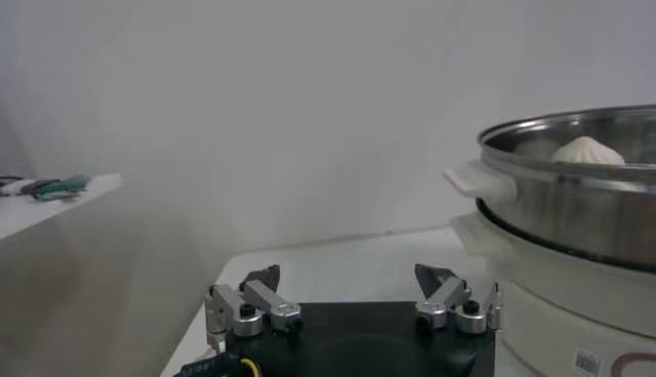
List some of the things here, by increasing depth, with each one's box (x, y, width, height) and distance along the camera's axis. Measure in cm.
stainless steel steamer basket: [479, 106, 177, 167]; 22.6 cm
white electric steamer pot: [445, 106, 211, 271]; 25.1 cm
white steamed bun: [551, 136, 74, 29]; 37.1 cm

